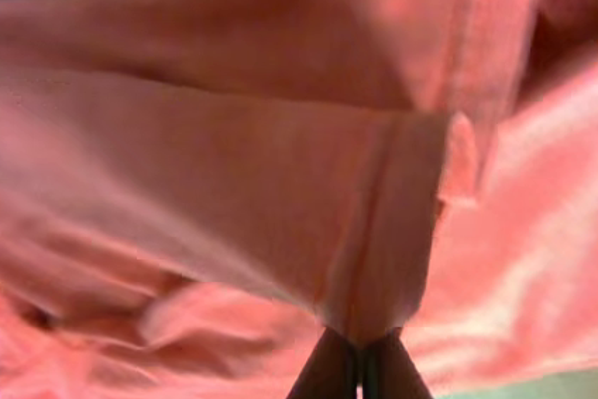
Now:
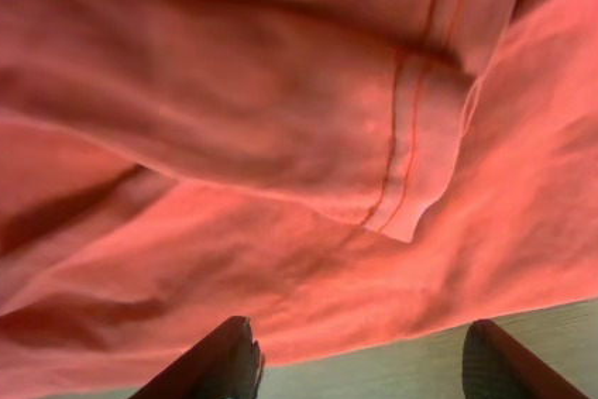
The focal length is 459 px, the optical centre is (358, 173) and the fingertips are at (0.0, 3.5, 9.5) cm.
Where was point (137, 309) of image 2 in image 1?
[255, 345]
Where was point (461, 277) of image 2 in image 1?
[531, 328]
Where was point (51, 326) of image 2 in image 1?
[192, 356]
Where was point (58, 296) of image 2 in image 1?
[198, 332]
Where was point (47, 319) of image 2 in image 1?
[189, 350]
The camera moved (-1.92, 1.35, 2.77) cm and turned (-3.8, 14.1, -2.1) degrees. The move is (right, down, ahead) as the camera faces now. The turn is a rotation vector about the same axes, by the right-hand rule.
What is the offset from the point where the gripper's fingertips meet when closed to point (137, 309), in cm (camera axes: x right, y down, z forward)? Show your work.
Same point in image 1: (255, 345)
Lens distortion: small, but the shift is too small to rely on once the turn is undone
Estimated depth ≈ 21.2 cm
Right of the camera ≈ -10.3 cm
Down from the camera ≈ 6.4 cm
From the fingertips = (right, down, depth) - fingertips = (-10.3, 6.4, 21.2) - (0.0, 3.5, 9.5) = (-10.3, 2.9, 11.7) cm
Between the fingers? no
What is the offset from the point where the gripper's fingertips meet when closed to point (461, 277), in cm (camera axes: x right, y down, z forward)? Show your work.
Same point in image 1: (531, 328)
Lens distortion: small
Corrected for the turn = (531, 328) rotated by (3.8, -14.1, 2.1) degrees = (404, 291)
Shift in x = 404 - 461 = -57 px
Pixels from centre = 404 - 358 = 46 px
Depth = (focal length * move right - pixels from centre * move ahead) / shift = (459 * (-1.92) - 46 * 2.77) / (-57) = (-881.28 - 127.42) / (-57) = -1008.7 / (-57) = 17.7 cm
Right of the camera = (x - centre x) * depth / focal length = (461 - 358) * 17.7 / 459 = 4.0 cm
Down from the camera = (y - centre y) * depth / focal length = (277 - 173) * 17.7 / 459 = 4.0 cm
From the fingertips = (right, down, depth) - fingertips = (4.0, 4.0, 17.7) - (0.0, 3.5, 9.5) = (4.0, 0.5, 8.2) cm
Between the fingers? no
